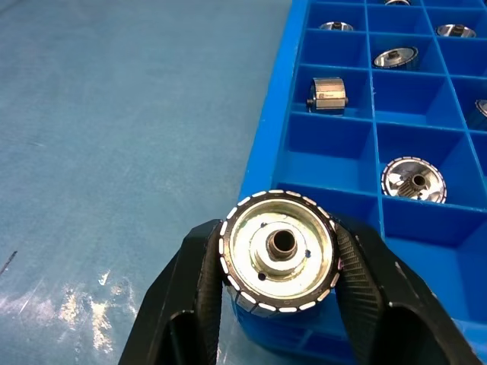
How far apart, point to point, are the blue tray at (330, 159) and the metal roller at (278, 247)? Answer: About 5.0 inches, straight-line.
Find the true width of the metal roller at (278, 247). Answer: Probably around 1.4 inches.
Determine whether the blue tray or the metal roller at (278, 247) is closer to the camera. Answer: It's the metal roller.
